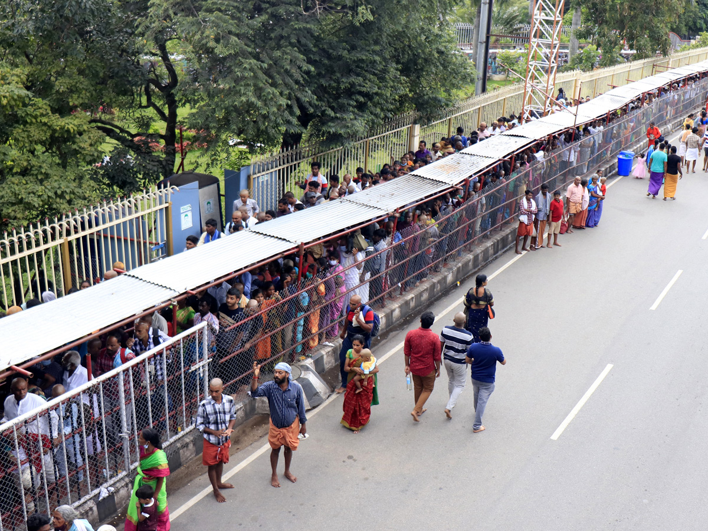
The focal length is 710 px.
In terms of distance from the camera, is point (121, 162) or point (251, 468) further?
point (121, 162)

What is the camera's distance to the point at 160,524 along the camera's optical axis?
6160mm

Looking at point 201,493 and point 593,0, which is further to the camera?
point 593,0

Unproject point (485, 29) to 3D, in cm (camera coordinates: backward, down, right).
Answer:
(-1975, -662, 368)

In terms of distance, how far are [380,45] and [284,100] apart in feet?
10.8

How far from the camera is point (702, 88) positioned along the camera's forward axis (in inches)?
1136

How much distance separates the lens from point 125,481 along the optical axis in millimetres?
6816

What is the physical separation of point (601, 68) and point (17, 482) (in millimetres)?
30011

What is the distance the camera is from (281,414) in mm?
6977

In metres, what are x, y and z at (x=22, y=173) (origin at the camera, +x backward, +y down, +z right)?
(-10.78, -1.40, -5.07)

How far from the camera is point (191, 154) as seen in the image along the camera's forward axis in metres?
23.6

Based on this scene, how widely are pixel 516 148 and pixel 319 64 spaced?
14.2 feet

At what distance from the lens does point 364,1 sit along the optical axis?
43.0 ft

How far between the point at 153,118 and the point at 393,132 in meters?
5.14

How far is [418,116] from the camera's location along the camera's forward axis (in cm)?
1659

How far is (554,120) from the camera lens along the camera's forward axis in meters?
17.2

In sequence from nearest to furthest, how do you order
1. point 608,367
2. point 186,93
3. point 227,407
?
1. point 227,407
2. point 608,367
3. point 186,93

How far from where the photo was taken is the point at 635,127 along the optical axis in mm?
20750

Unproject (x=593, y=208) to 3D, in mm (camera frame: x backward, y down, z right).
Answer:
(-15156, -1224, 5142)

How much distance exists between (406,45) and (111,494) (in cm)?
1190

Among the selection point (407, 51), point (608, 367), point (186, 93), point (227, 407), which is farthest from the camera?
point (407, 51)

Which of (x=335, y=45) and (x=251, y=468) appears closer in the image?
(x=251, y=468)

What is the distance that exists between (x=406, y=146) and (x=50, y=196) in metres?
8.46
